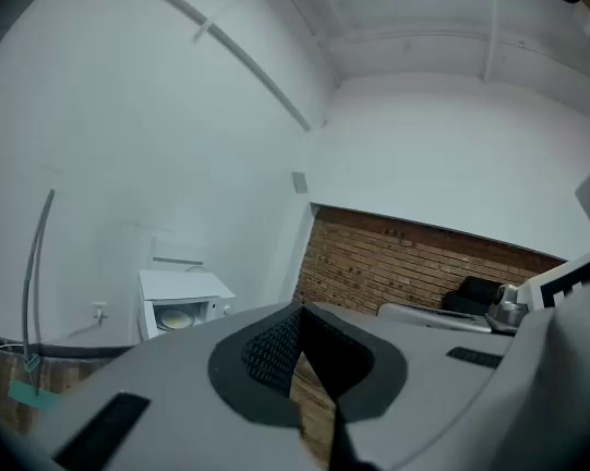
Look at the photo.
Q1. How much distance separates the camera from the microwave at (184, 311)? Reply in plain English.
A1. Approximately 30.8 inches.

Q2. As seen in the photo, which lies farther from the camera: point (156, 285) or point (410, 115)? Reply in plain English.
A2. Point (410, 115), by depth.

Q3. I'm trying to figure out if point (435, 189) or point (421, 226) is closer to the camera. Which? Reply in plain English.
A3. Point (435, 189) is closer.

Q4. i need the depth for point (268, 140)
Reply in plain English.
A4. Depth: 44.6 inches.

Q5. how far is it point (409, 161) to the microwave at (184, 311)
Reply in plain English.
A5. roughly 73.7 inches

